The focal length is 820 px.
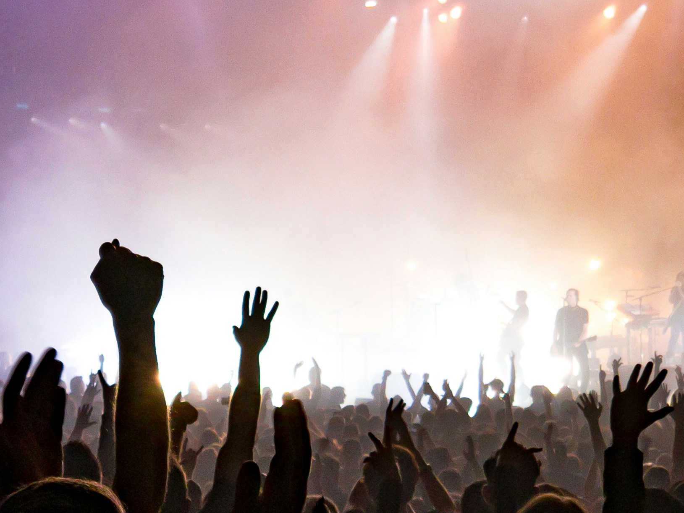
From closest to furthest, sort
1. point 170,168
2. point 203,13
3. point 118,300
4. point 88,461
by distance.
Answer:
point 118,300
point 88,461
point 203,13
point 170,168

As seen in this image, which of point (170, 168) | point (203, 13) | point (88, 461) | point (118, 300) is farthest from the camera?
point (170, 168)

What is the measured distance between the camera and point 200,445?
8.55m

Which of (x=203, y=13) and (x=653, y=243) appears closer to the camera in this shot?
(x=203, y=13)

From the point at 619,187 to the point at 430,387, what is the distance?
62.4 feet

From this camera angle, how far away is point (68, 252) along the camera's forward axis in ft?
82.9

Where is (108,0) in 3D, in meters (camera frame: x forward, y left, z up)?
(20.34, 6.02, 6.61)

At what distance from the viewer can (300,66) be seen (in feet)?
86.9

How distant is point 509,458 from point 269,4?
21159 millimetres

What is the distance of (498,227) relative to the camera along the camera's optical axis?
29.2 metres

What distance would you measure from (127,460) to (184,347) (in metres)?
22.3

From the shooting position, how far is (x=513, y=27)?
1090 inches

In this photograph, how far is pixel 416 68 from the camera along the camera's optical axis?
2869 cm

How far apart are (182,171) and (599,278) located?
1395 centimetres

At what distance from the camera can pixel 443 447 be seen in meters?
9.12

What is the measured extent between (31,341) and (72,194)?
196 inches

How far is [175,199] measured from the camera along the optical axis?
27.0 metres

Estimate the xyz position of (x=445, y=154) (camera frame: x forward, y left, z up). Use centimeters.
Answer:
(2946, -330, 348)

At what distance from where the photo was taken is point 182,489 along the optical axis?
3.57 metres

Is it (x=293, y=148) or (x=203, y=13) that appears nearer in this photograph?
(x=203, y=13)

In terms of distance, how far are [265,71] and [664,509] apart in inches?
892

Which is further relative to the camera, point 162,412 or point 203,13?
point 203,13

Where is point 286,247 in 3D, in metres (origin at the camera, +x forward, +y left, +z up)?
(28.10, 2.00, 0.31)
